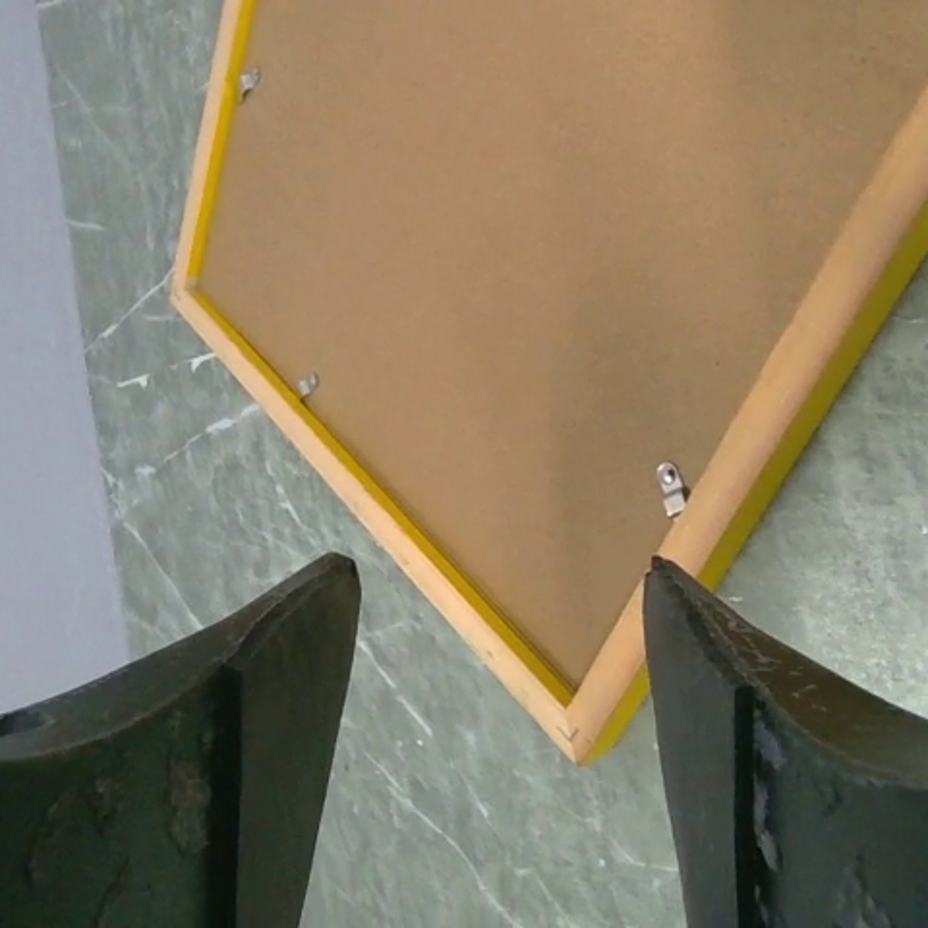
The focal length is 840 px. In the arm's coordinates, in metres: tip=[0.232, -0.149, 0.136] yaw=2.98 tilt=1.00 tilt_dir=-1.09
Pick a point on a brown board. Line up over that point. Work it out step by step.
Brown board: pixel (542, 256)
Spot straight below the gripper: (812, 484)
Gap right in the picture ≈ -0.099 m
Gap up in the picture ≈ 0.070 m
Picture right, in the arm's axes = (cos(yaw), sin(yaw)) = (cos(2.98), sin(2.98)) = (-0.987, 0.161)
Picture up, in the arm's axes = (-sin(yaw), cos(yaw)) = (-0.161, -0.987)
Move = gap right * picture right + gap up * picture up = -0.099 * (-0.987, 0.161) + 0.070 * (-0.161, -0.987) = (0.086, -0.085) m
New position = tip + move = (0.232, -0.149) + (0.086, -0.085) = (0.318, -0.234) m
Length of the move = sqrt(0.086^2 + (-0.085)^2) = 0.121 m
Lined up before the move (within 0.02 m)? 0.121 >= 0.02, so no
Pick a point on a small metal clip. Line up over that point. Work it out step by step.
Small metal clip: pixel (673, 488)
Spot straight below the gripper: (812, 484)
Gap right in the picture ≈ -0.041 m
Gap up in the picture ≈ -0.005 m
Picture right, in the arm's axes = (cos(yaw), sin(yaw)) = (cos(2.98), sin(2.98)) = (-0.987, 0.161)
Picture up, in the arm's axes = (-sin(yaw), cos(yaw)) = (-0.161, -0.987)
Move = gap right * picture right + gap up * picture up = -0.041 * (-0.987, 0.161) + (-0.005) * (-0.161, -0.987) = (0.041, -0.002) m
New position = tip + move = (0.232, -0.149) + (0.041, -0.002) = (0.273, -0.151) m
Length of the move = sqrt(0.041^2 + (-0.002)^2) = 0.041 m
Lined up before the move (within 0.02 m)? 0.041 >= 0.02, so no
